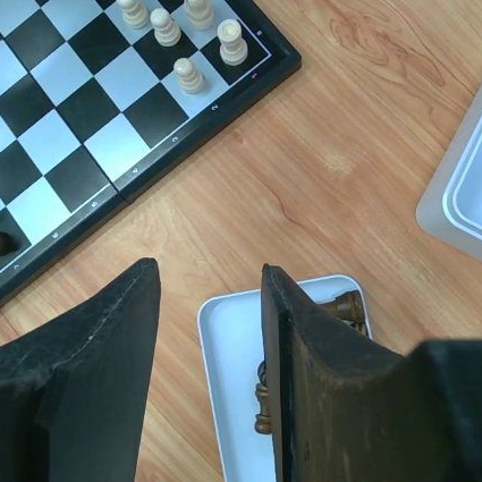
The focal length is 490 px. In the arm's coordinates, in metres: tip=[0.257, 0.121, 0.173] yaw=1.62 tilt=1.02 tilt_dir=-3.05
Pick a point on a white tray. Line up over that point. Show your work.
White tray: pixel (230, 313)
Where the gripper would land: (240, 277)
Error right in the image ≈ -0.006 m
Error up in the image ≈ -0.022 m
Image right, in the arm's axes = (cos(yaw), sin(yaw)) = (cos(1.62), sin(1.62)) = (-0.049, 0.999)
Image up, in the arm's axes = (-sin(yaw), cos(yaw)) = (-0.999, -0.049)
Move = error right × image right + error up × image up = -0.006 × (-0.049, 0.999) + (-0.022) × (-0.999, -0.049) = (0.022, -0.005) m
Goal = tip + move = (0.257, 0.121) + (0.022, -0.005) = (0.279, 0.116) m
Length of the move = √(0.022² + (-0.005)²) = 0.023 m
Already lined up (within 0.02 m)? 0.023 ≥ 0.02, so no
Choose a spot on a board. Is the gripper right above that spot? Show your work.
Board: pixel (33, 115)
Where the gripper would land: (240, 277)
Error right in the image ≈ -0.134 m
Error up in the image ≈ 0.106 m
Image right, in the arm's axes = (cos(yaw), sin(yaw)) = (cos(1.62), sin(1.62)) = (-0.049, 0.999)
Image up, in the arm's axes = (-sin(yaw), cos(yaw)) = (-0.999, -0.049)
Move = error right × image right + error up × image up = -0.134 × (-0.049, 0.999) + 0.106 × (-0.999, -0.049) = (-0.099, -0.139) m
Goal = tip + move = (0.257, 0.121) + (-0.099, -0.139) = (0.158, -0.018) m
Length of the move = √((-0.099)² + (-0.139)²) = 0.171 m
Lined up (within 0.02 m)? 0.171 ≥ 0.02, so no
